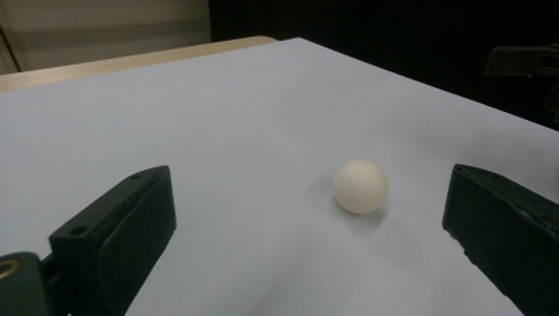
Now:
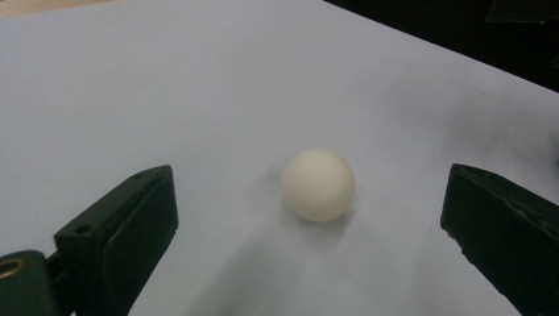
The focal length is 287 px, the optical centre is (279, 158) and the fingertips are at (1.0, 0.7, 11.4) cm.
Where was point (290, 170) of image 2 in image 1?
[339, 173]
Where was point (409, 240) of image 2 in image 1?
[432, 236]
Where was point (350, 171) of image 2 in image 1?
[385, 178]
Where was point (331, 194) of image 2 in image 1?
[371, 190]
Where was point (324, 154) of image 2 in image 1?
[366, 163]
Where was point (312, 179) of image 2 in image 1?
[357, 179]
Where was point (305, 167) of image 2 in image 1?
[351, 171]
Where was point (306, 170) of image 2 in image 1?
[352, 173]
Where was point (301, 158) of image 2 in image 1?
[348, 165]
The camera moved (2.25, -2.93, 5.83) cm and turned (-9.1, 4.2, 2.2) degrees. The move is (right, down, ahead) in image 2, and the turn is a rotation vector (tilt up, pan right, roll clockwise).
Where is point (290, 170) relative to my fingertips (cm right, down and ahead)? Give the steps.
Same point in image 1: (339, 173)
Lens distortion: small
With the camera's turn undone = (339, 173) rotated by (9.1, -4.2, -2.2) degrees = (317, 125)
Shift in y = 125 - 170 = -45 px
Pixels from centre = 125 - 158 = -33 px
Depth = (focal length * move down - pixels from centre * move ahead) / shift = (287 * (-2.93) - (-33) * 5.83) / (-45) = (-840.91 - (-192.39)) / (-45) = -648.52 / (-45) = 14.4 cm
Right of the camera = (x - centre x) * depth / focal length = (290 - 279) * 14.4 / 287 = 0.6 cm
Down from the camera = (y - centre y) * depth / focal length = (170 - 158) * 14.4 / 287 = 0.6 cm
Offset = (right, down, depth) - fingertips = (0.6, 0.6, 14.4) - (1.0, 0.7, 11.4) = (-0.4, -0.1, 3.0) cm
Between the fingers? no
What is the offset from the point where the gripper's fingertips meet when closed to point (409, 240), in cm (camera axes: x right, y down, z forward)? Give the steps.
Same point in image 1: (432, 236)
Lens distortion: small
With the camera's turn undone = (432, 236) rotated by (9.1, -4.2, -2.2) degrees = (404, 182)
Shift in y = 182 - 240 = -58 px
Pixels from centre = 182 - 158 = 24 px
Depth = (focal length * move down - pixels from centre * move ahead) / shift = (287 * (-2.93) - 24 * 5.83) / (-58) = (-840.91 - 139.92) / (-58) = -980.83 / (-58) = 16.9 cm
Right of the camera = (x - centre x) * depth / focal length = (409 - 279) * 16.9 / 287 = 7.7 cm
Down from the camera = (y - centre y) * depth / focal length = (240 - 158) * 16.9 / 287 = 4.8 cm
Offset = (right, down, depth) - fingertips = (7.7, 4.8, 16.9) - (1.0, 0.7, 11.4) = (6.7, 4.1, 5.5) cm
Between the fingers? no
